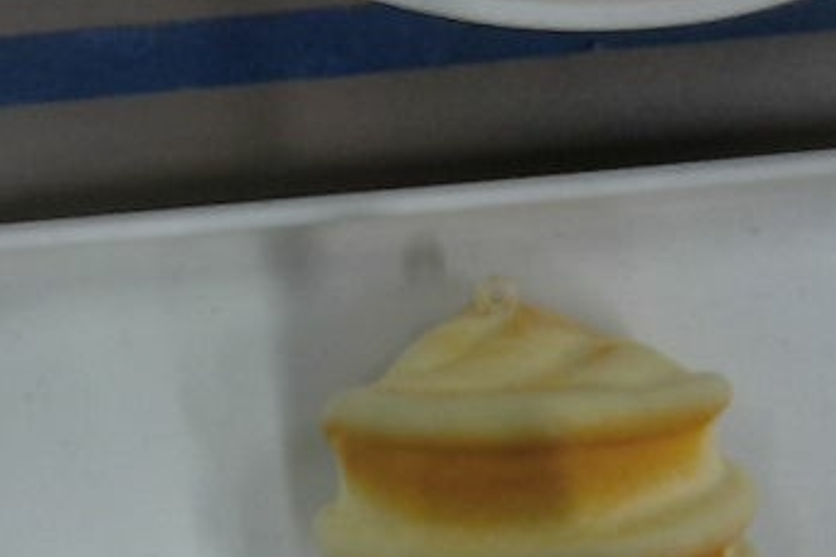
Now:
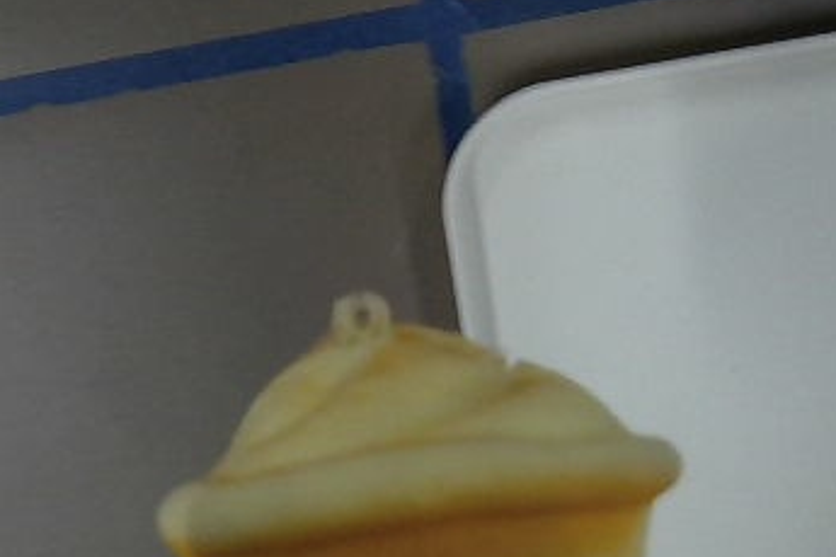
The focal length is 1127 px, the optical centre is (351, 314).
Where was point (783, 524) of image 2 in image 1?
out of view
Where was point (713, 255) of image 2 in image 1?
hidden
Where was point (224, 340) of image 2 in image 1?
out of view
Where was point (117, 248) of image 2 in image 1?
out of view
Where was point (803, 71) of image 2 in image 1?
[499, 244]
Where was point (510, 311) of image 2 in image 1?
out of view
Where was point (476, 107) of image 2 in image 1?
out of view
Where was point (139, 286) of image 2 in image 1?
out of view
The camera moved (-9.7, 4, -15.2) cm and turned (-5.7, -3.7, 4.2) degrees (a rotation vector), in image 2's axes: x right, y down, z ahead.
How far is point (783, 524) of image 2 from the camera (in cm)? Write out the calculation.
Same point in image 1: out of view, so can't triangulate
Depth by eye: about 38.3 cm
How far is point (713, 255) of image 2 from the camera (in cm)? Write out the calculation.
Same point in image 1: hidden, so can't triangulate
Depth by eye: about 34.3 cm
